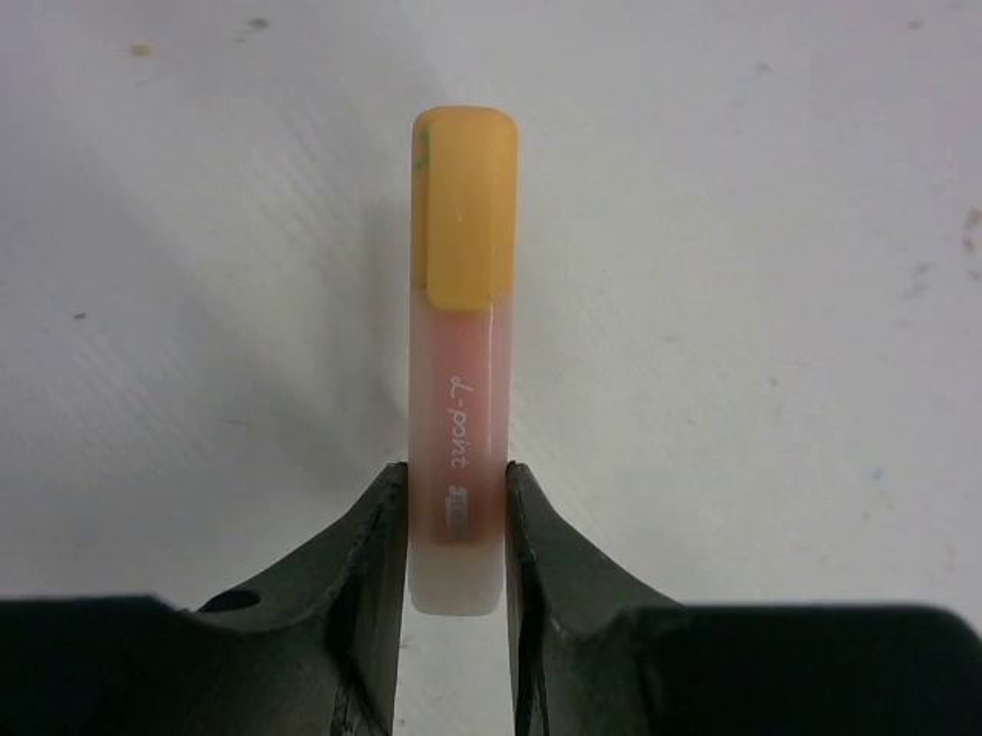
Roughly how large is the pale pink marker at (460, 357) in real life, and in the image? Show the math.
Actual span: about 11.6 cm
Edge pixels: (456, 614), (465, 108)
Span in the image = sqrt((465 - 456)^2 + (614 - 108)^2) = 506 px
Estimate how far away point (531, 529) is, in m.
0.10
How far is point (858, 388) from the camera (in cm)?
26.6
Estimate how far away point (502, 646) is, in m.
0.21
